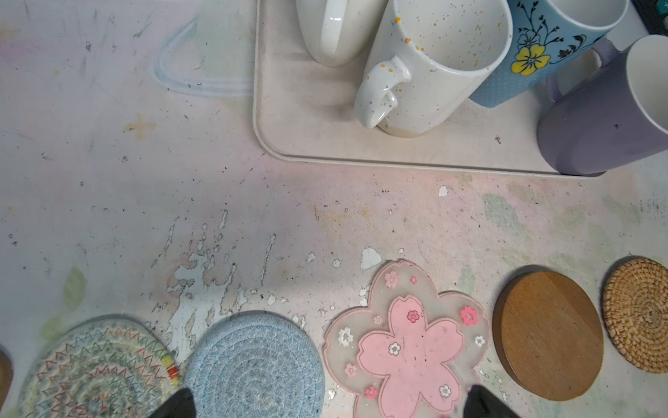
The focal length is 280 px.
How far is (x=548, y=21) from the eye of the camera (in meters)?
0.21

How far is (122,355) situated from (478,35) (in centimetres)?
35.8

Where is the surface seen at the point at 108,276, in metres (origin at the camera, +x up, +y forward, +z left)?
(-0.050, 0.214, 0.180)

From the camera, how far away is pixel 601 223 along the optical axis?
0.31 metres

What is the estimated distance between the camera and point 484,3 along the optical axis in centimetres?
22.2

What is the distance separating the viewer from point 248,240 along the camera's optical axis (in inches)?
9.41

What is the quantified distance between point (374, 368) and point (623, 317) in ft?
0.87

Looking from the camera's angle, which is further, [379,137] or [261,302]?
[379,137]

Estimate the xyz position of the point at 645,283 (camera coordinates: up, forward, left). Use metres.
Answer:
(-0.074, 0.293, -0.330)

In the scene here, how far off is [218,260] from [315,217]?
0.295 ft

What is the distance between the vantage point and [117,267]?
21.7 cm

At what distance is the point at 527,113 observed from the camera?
32.7cm

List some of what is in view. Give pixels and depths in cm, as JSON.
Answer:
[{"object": "zigzag woven coaster", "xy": [94, 387], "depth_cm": 19.0}]

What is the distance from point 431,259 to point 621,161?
19.5 centimetres

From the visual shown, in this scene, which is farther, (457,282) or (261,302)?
(457,282)

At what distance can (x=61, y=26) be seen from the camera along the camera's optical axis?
10.14 inches

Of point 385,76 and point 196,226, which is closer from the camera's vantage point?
point 385,76

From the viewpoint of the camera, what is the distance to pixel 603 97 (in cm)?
24.8
